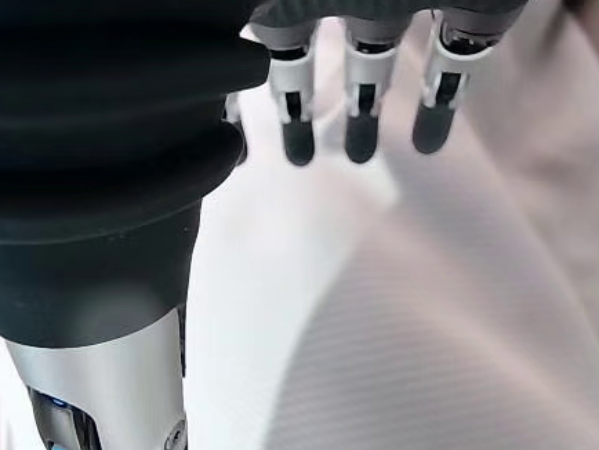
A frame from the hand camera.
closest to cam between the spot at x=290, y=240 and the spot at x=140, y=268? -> The spot at x=140, y=268.
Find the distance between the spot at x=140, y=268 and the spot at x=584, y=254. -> 0.23 meters.
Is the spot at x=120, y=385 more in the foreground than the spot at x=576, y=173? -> Yes.
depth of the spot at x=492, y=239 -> 0.19 meters.
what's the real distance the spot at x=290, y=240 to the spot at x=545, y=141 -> 0.16 meters.
